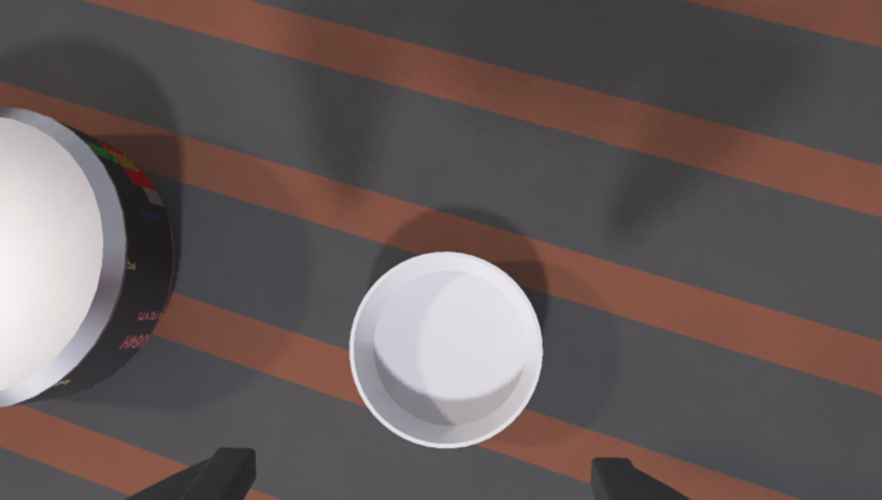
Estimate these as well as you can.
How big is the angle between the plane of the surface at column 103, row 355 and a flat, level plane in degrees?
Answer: 90 deg
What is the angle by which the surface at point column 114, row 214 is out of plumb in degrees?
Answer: 45 deg
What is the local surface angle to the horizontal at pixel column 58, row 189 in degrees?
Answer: 0 deg
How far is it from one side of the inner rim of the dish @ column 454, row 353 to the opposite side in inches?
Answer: 2 inches
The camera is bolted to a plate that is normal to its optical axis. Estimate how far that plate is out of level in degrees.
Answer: 9 deg
